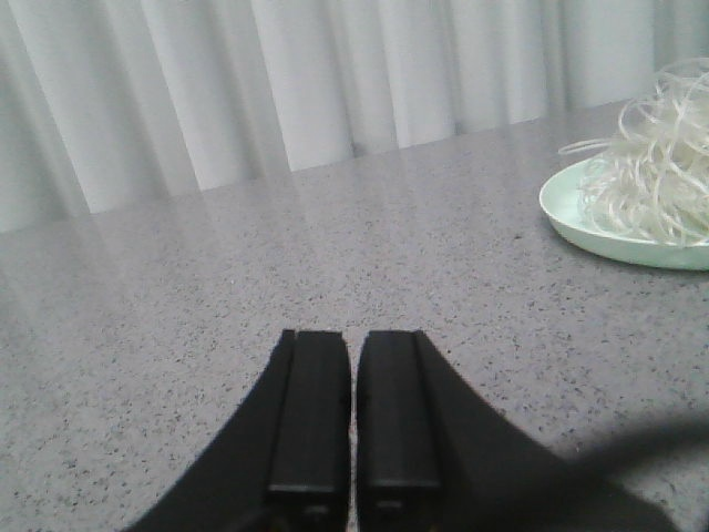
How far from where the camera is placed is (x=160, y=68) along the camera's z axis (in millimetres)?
701

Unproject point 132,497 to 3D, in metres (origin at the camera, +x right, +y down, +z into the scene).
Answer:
(-0.093, 0.106, 0.228)

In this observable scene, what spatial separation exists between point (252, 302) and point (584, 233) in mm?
219

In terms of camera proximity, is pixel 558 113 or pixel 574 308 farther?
pixel 558 113

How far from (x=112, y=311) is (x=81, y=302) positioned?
55mm

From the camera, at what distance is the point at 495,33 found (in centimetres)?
67.5

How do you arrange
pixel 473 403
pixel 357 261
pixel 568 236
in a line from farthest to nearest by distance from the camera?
pixel 357 261 → pixel 568 236 → pixel 473 403

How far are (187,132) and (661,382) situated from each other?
64.1cm

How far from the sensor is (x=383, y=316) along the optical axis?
0.319 meters

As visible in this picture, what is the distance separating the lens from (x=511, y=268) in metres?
0.338

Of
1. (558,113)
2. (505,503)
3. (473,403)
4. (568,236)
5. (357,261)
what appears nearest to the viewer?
(505,503)

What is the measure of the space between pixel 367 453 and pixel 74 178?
797mm

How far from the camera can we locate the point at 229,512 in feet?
0.209

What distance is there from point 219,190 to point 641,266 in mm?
547

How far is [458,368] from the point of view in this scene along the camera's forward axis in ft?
0.848

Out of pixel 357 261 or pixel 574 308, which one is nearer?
pixel 574 308

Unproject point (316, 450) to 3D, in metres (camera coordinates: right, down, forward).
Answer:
(-0.006, 0.030, 0.077)

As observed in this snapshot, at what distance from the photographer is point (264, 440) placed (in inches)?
3.02

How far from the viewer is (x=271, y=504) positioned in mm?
71

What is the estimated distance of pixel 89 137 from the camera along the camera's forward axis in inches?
28.60

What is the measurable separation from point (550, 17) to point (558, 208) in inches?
15.97

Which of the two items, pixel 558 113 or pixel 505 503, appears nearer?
pixel 505 503

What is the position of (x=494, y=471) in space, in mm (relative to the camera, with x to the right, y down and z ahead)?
(17, 28, 68)
